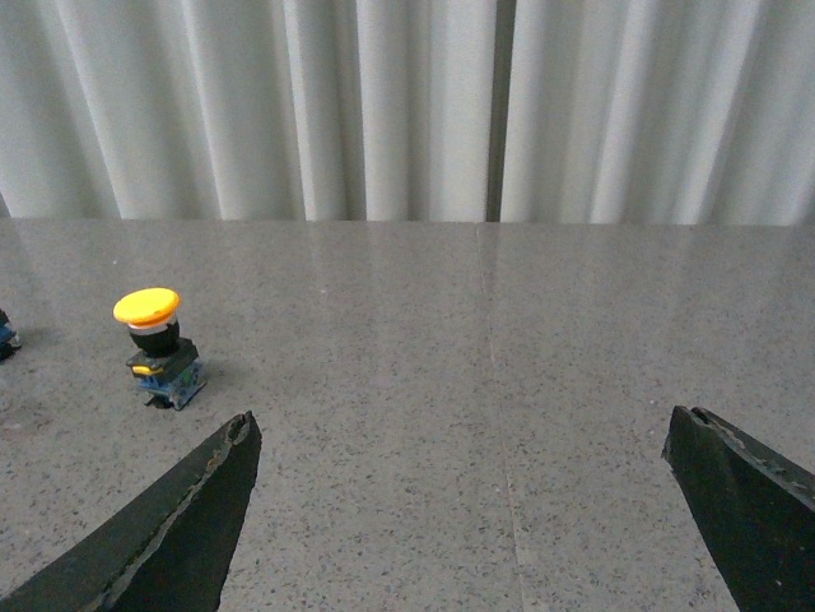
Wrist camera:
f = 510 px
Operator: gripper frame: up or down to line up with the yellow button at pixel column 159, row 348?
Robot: You'd move down.
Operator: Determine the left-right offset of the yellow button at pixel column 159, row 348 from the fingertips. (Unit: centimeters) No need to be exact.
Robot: Close to 17 cm left.
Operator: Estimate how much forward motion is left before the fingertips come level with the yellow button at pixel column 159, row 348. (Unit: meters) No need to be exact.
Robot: About 0.19 m, forward only.
